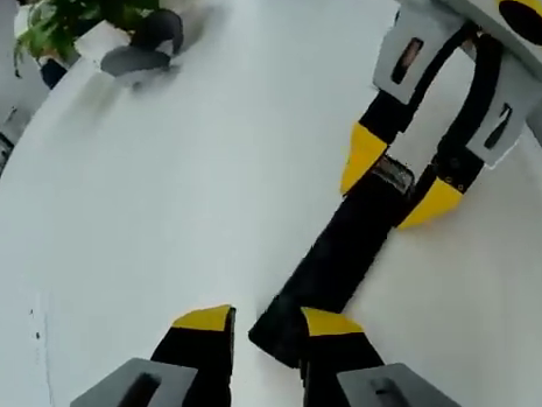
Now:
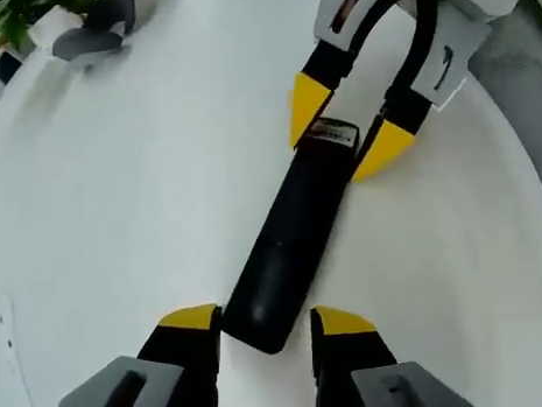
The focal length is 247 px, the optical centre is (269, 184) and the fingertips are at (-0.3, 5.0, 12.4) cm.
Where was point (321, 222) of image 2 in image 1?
[362, 261]
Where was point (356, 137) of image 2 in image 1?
[409, 184]
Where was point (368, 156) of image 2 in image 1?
[417, 210]
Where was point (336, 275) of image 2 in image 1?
[369, 307]
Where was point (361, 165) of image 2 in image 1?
[409, 217]
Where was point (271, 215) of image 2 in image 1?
[312, 251]
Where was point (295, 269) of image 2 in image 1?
[326, 297]
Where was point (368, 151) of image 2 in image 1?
[418, 204]
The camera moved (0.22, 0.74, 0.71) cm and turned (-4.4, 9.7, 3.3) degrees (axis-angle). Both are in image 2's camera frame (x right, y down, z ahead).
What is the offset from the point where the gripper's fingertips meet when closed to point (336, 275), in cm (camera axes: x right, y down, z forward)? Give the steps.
Match in image 1: (369, 307)
Lens distortion: too large to triangulate
Estimated depth ≈ 13.4 cm
Right of the camera ≈ 3.9 cm
Down from the camera ≈ 5.3 cm
From the fingertips = (right, down, depth) − fingertips = (3.9, 5.3, 13.4) − (-0.3, 5.0, 12.4) = (4.2, 0.3, 1.0) cm
Would the fingertips close on that exact spot? maybe
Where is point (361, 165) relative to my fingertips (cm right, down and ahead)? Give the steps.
Match in image 1: (409, 217)
Lens distortion: too large to triangulate
Estimated depth ≈ 14.6 cm
Right of the camera ≈ 5.7 cm
Down from the camera ≈ -1.2 cm
From the fingertips = (right, down, depth) − fingertips = (5.7, -1.2, 14.6) − (-0.3, 5.0, 12.4) = (6.0, -6.2, 2.2) cm
Would the fingertips close on that exact spot? no
